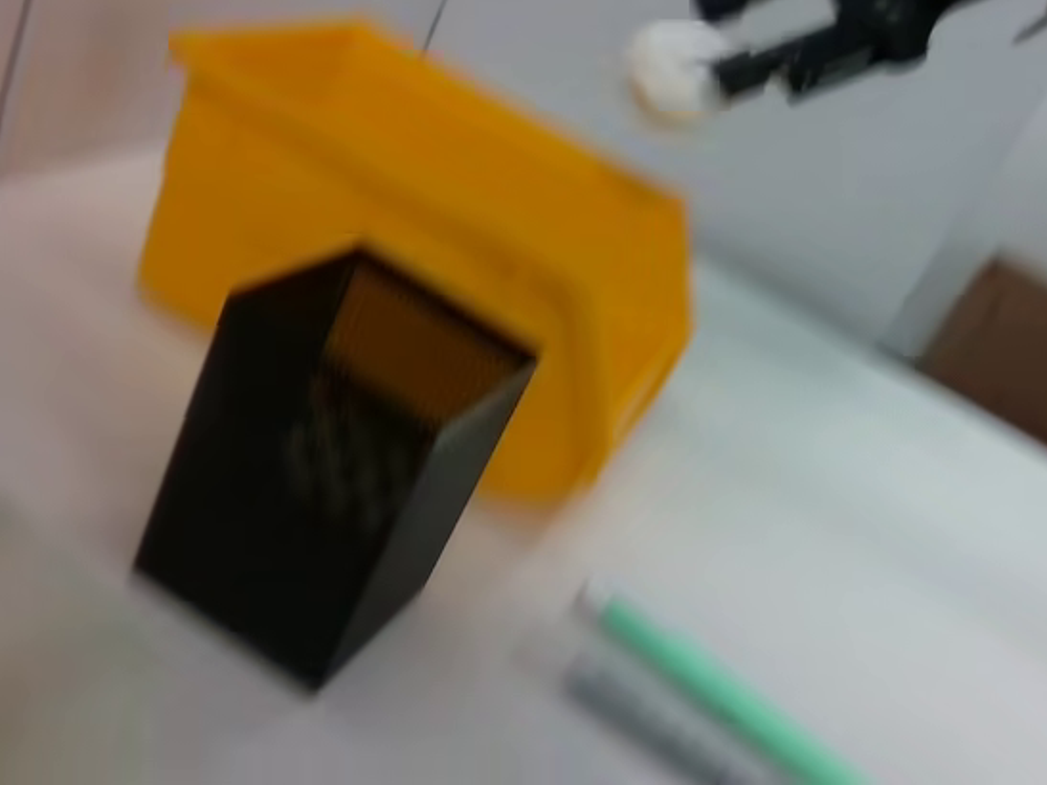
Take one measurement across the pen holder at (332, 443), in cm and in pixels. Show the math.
Real size ≈ 12.2 cm
Opposite edges: (228, 630), (411, 278)
Size in pixels = √((411 − 228)² + (630 − 278)²) = 397 px
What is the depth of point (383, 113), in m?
0.55
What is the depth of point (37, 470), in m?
0.38
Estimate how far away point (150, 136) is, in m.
0.60
